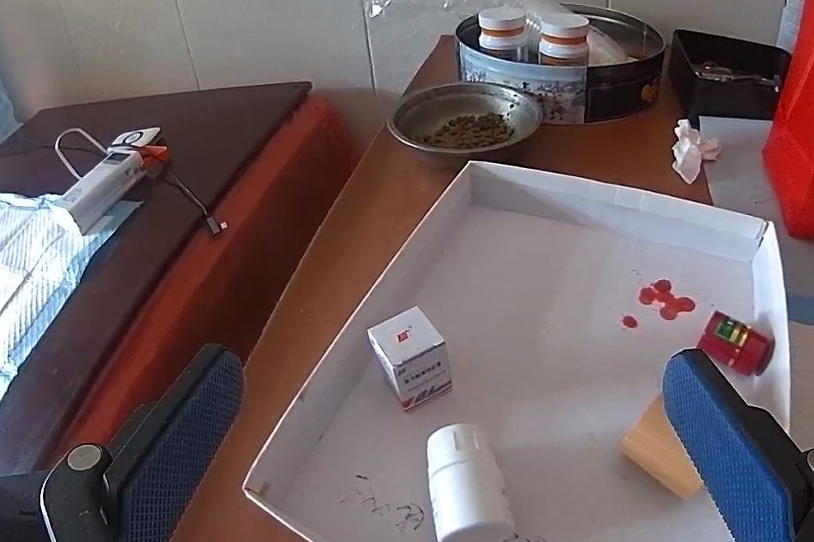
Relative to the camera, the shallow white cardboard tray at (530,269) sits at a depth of 36.6 cm.
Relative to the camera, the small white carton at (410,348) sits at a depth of 25.7 cm.
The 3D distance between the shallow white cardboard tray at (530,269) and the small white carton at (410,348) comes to 13.7 cm.
